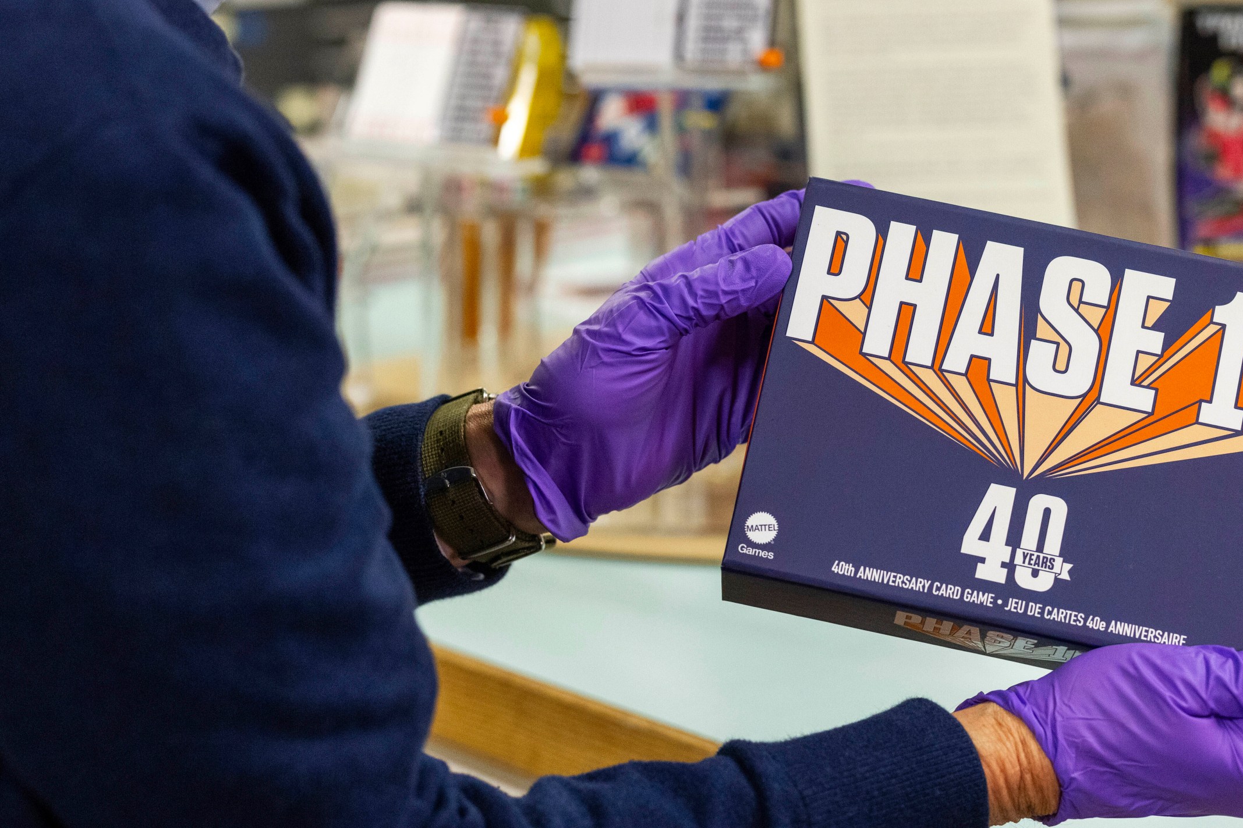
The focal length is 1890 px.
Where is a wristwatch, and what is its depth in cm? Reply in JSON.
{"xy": [467, 494], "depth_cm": 72.1}
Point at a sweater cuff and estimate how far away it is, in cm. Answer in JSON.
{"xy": [411, 503], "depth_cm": 72.2}
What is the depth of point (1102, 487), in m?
0.67
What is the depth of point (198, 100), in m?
0.52
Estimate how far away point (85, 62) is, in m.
0.52
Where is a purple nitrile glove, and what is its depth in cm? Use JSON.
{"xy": [1191, 717], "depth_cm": 63.4}
